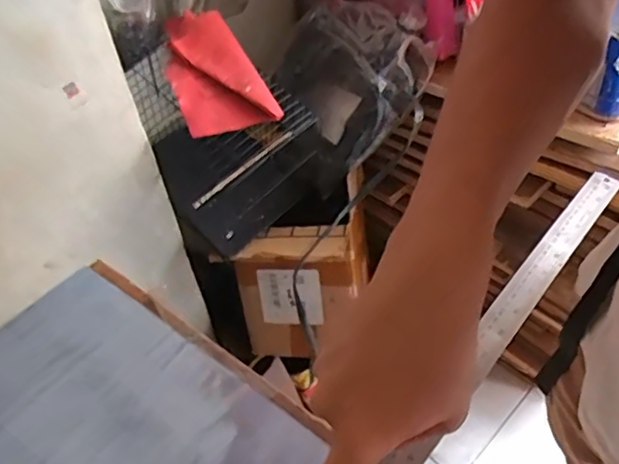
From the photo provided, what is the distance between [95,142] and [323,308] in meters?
0.451

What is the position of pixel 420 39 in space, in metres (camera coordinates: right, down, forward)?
(0.159, -0.273, 0.827)

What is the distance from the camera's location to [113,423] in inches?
15.38

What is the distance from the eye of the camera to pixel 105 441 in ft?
1.256

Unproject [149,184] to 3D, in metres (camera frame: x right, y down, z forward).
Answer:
(-0.205, -0.060, 0.769)

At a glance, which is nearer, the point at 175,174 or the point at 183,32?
the point at 183,32

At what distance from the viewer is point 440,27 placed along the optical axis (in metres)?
0.814

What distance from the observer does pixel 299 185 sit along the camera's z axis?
880 mm

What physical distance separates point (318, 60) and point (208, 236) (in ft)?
1.010

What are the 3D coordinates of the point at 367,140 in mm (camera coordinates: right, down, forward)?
(84, -130, 833)

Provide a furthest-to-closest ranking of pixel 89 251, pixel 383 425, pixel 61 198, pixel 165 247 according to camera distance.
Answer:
pixel 165 247 > pixel 89 251 > pixel 61 198 > pixel 383 425

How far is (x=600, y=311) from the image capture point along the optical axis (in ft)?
1.774

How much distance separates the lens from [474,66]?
32.0cm

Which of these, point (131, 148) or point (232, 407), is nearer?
point (232, 407)

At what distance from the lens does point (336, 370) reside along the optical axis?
0.932 ft

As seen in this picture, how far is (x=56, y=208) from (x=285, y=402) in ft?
1.391

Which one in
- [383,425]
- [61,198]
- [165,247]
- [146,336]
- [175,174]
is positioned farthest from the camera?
[175,174]

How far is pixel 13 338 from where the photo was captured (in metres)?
0.440

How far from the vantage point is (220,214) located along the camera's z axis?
2.834 feet

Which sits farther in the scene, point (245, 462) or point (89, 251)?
point (89, 251)

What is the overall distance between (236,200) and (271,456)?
1.750ft

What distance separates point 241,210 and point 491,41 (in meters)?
0.587

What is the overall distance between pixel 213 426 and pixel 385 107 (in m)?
0.554
